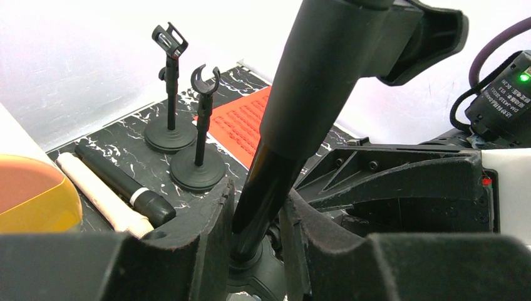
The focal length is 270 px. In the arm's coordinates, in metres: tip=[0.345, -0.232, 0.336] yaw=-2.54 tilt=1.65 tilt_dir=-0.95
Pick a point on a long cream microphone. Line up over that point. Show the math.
Long cream microphone: pixel (126, 219)
Where the gripper would land: below the image
Error right in the image ≈ -0.130 m
Error up in the image ≈ 0.121 m
Image right, in the arm's axes = (cos(yaw), sin(yaw)) = (cos(-2.54), sin(-2.54)) = (-0.824, -0.566)
Image up, in the arm's axes = (-sin(yaw), cos(yaw)) = (0.566, -0.824)
Move = error right × image right + error up × image up = -0.130 × (-0.824, -0.566) + 0.121 × (0.566, -0.824) = (0.176, -0.026) m
Target = tip + move = (0.345, -0.232) + (0.176, -0.026) = (0.521, -0.258) m
Distance to move = √(0.176² + (-0.026)²) = 0.178 m
Already lined up (within 0.02 m)? 0.178 ≥ 0.02, so no
